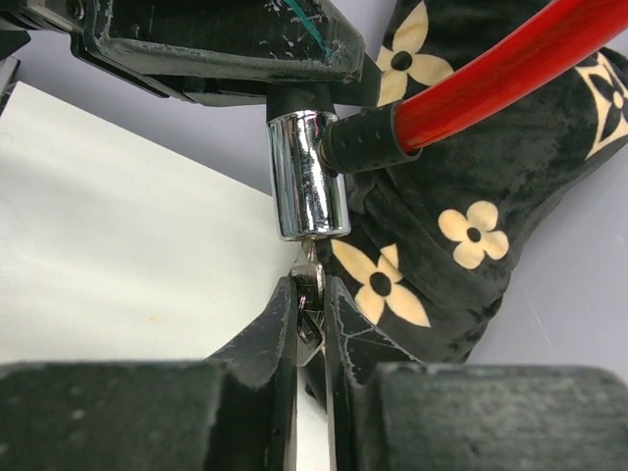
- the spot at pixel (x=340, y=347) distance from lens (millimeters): 86
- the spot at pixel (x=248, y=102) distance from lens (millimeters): 168
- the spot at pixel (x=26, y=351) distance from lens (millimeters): 385
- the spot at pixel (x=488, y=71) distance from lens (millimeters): 93
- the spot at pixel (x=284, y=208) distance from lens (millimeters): 139
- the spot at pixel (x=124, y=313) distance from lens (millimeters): 467
